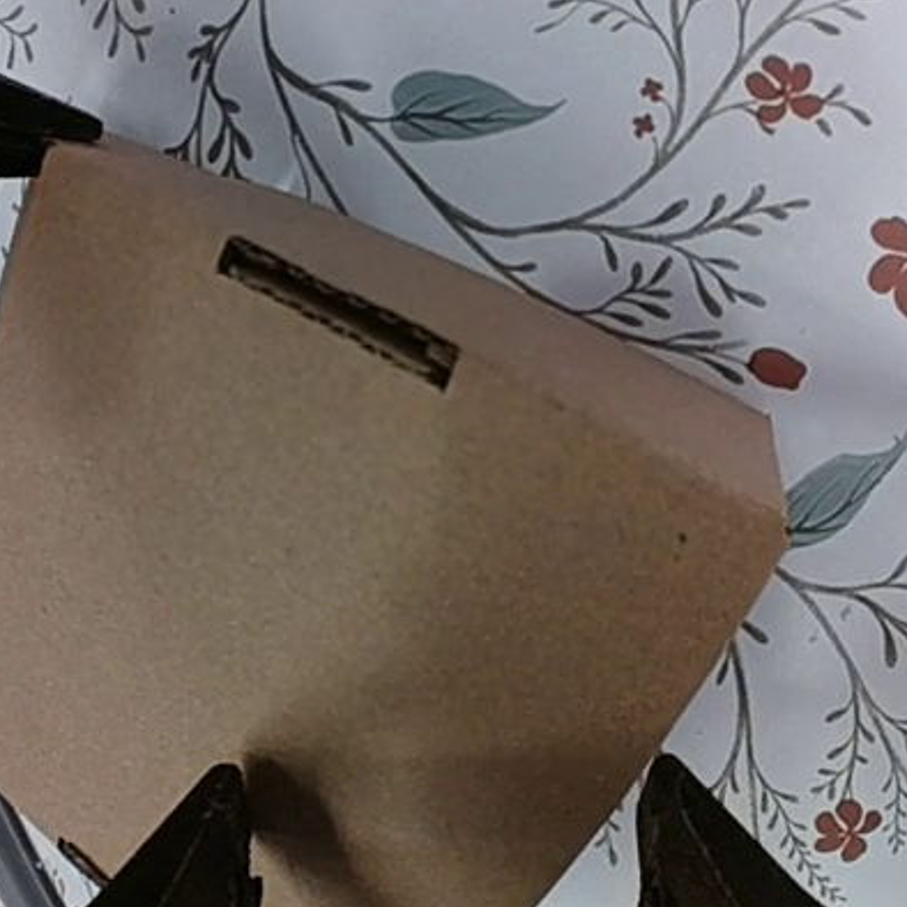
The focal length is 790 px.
Q1. From the tips of the fingers, how far is it to the paper box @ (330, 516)? Answer in mm.
A1. About 43 millimetres

